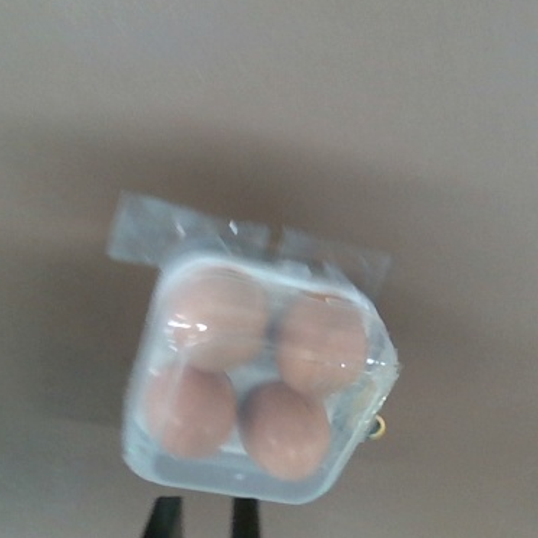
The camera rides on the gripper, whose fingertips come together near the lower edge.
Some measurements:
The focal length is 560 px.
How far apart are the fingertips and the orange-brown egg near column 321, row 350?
8.9 cm
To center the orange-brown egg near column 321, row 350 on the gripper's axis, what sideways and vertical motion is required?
4.2 cm right, then 4.5 cm up
